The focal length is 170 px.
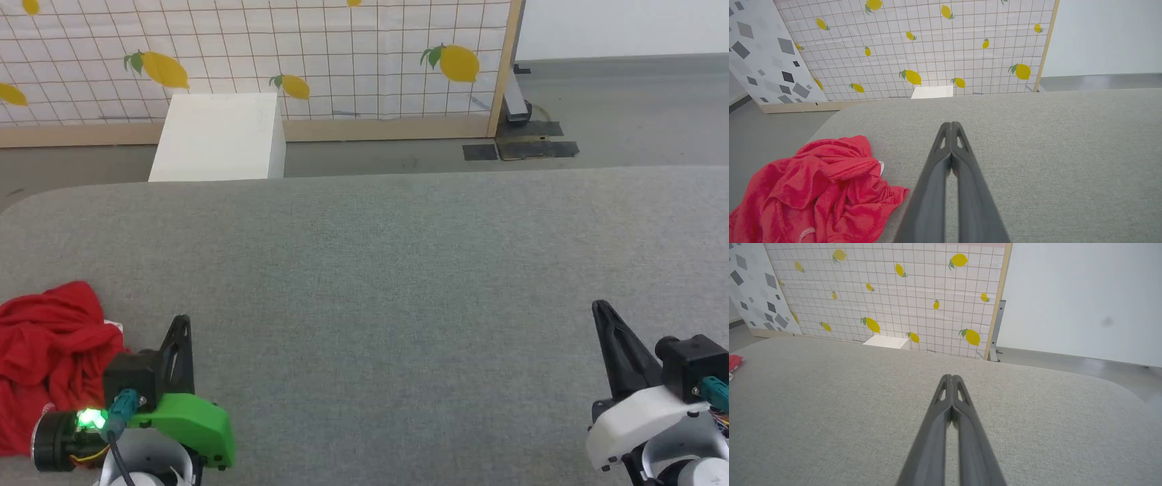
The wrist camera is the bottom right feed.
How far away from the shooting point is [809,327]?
3.596 feet

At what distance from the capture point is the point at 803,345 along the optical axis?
45.8 centimetres

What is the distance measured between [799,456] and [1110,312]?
1345 millimetres

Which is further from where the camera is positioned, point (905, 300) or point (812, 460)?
point (905, 300)

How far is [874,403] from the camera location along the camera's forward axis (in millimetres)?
280

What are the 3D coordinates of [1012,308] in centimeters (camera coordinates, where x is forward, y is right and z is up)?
(96.7, 38.7, 32.1)

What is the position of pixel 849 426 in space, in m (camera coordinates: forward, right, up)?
(0.240, -0.139, -0.092)

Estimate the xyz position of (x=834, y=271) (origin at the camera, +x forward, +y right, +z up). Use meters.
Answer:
(0.851, -0.582, 0.488)

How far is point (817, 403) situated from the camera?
0.27 m

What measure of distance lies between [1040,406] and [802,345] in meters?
0.61

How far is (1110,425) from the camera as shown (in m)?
0.27

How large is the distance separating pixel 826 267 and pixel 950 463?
3.610 ft

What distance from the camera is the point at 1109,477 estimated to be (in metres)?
0.20

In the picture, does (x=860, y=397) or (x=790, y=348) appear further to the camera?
(x=790, y=348)

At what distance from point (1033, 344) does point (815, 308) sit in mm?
1379

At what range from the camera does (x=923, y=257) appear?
2.453 ft

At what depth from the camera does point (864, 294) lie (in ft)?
2.94

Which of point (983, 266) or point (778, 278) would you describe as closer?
point (983, 266)

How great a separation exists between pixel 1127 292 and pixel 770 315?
2.18 meters

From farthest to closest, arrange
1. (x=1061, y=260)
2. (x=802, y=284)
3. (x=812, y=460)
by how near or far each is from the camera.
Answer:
(x=802, y=284)
(x=1061, y=260)
(x=812, y=460)

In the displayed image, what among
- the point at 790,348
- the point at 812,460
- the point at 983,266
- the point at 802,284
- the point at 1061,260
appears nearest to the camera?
the point at 812,460

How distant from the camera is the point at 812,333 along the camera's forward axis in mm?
1118

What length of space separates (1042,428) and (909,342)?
0.87 meters
